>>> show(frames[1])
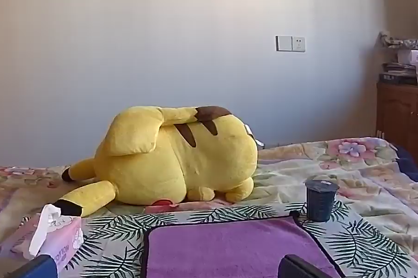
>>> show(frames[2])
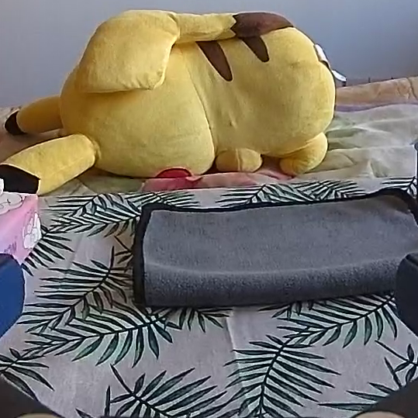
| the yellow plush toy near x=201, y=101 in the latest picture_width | 0.22 m |
